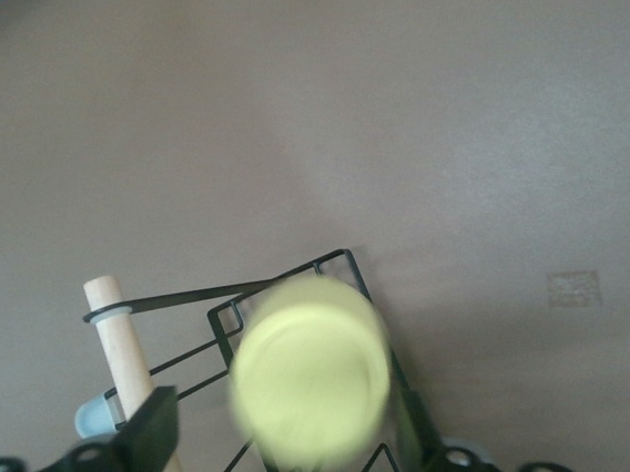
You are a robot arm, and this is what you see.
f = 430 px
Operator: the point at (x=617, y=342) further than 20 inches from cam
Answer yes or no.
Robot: no
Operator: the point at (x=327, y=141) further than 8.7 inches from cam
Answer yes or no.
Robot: yes
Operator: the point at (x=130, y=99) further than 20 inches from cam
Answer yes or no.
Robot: no
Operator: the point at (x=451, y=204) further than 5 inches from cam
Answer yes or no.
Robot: yes
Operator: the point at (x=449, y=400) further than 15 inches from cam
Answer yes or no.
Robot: no
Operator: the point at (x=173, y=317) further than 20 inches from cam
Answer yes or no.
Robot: no
